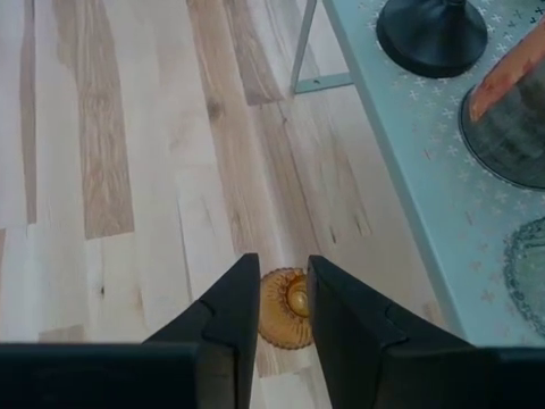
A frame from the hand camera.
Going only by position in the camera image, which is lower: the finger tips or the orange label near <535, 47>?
the finger tips
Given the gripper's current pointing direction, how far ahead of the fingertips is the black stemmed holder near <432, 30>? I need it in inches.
roughly 5.7in
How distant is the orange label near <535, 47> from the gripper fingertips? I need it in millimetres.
roughly 156mm
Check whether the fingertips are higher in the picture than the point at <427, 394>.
yes
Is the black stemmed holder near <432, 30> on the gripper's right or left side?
right
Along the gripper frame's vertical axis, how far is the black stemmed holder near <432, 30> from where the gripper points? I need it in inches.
up: 3.0in
